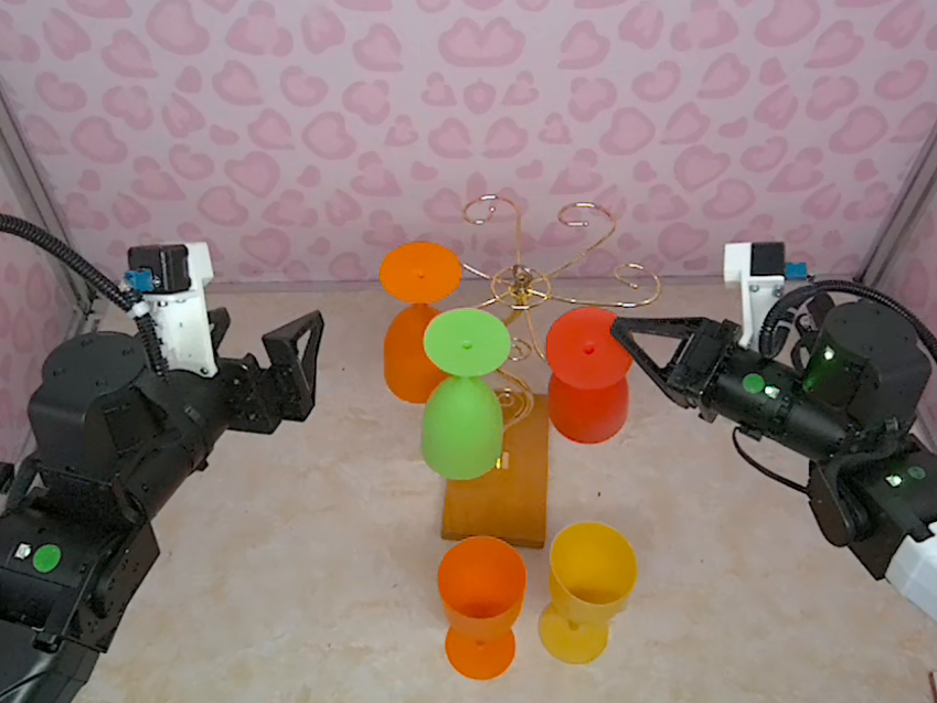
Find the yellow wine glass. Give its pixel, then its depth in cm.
(592, 573), 83.5 cm
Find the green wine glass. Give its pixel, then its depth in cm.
(465, 416), 76.2 cm
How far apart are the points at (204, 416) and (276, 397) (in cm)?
5.7
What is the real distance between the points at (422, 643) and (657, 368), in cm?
42.4
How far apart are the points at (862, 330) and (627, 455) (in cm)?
52.0
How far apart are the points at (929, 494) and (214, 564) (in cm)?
72.9
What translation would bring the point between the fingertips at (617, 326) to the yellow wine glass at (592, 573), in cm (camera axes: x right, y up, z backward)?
0.3, -24.5, -13.1
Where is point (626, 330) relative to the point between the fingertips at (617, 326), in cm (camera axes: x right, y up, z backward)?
0.6, -0.4, 0.8
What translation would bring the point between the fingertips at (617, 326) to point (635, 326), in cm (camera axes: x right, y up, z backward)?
1.2, 0.0, 1.1
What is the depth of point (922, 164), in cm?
109.5
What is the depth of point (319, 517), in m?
0.99
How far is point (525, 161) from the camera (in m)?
1.10
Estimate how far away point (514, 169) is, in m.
1.12
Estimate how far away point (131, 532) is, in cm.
47.7
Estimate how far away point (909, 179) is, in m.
1.12
